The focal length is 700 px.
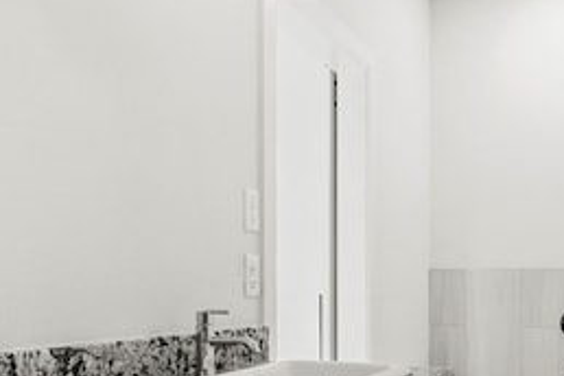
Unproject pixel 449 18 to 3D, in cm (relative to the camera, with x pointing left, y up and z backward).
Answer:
(-89, 89, -372)

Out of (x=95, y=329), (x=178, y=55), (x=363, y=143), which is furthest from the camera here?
(x=363, y=143)

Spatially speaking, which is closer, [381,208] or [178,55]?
[178,55]

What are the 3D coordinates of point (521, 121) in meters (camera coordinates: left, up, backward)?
(-1.22, 0.35, -3.48)

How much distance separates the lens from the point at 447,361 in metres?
3.46

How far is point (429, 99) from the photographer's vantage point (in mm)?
3682

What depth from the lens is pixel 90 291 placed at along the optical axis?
1.40 meters

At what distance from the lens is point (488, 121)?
140 inches

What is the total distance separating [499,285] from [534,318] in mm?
244

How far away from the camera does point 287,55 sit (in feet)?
9.44

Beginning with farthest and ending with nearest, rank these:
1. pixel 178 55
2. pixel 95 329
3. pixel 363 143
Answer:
pixel 363 143 → pixel 178 55 → pixel 95 329

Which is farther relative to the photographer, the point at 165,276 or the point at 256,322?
the point at 256,322

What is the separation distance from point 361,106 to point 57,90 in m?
1.65

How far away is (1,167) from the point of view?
1.25 metres

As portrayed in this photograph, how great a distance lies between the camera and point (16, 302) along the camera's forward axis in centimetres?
125

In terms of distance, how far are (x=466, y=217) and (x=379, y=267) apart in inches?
35.0

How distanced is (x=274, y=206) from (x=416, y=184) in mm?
1555

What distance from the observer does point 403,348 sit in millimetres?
3089

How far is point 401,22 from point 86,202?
2224 mm

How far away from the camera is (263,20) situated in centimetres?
204

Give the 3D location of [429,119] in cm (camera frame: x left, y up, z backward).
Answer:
(-78, 36, -367)

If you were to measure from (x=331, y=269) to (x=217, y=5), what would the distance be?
126cm
